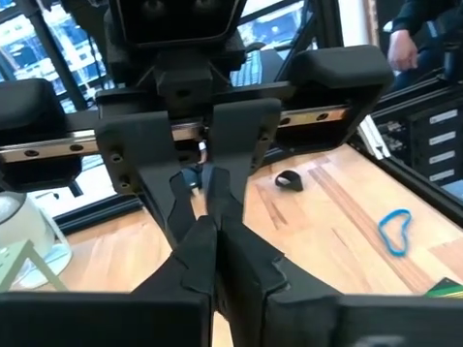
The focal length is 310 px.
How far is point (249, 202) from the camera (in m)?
0.54
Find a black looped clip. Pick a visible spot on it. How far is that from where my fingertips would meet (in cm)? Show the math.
Where the fingertips would meet: at (215, 230), depth ≈ 11.0 cm
Black looped clip: at (290, 178), depth ≈ 53.5 cm
Forward = object depth - fingertip depth = 53.5 - 11.0 = 42.5 cm
Right of the fingertips ≈ 16.8 cm
Down from the fingertips ≈ -1.4 cm
Straight-line distance = sqrt(forward^2 + right^2 + down^2) = sqrt(42.5^2 + 16.8^2 + (-1.4)^2) = 45.7 cm
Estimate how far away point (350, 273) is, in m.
0.36
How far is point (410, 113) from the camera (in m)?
0.58
